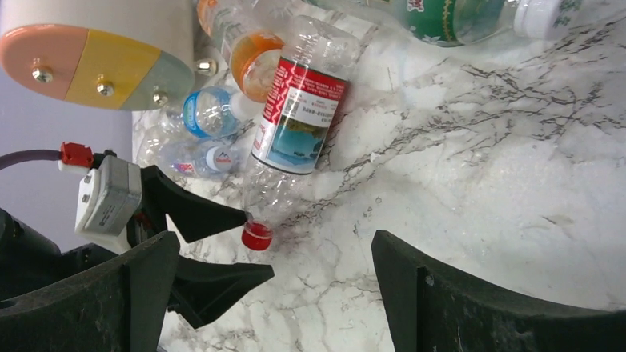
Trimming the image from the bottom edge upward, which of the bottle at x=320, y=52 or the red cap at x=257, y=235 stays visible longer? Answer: the bottle
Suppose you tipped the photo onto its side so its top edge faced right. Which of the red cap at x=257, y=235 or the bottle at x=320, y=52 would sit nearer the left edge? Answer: the red cap
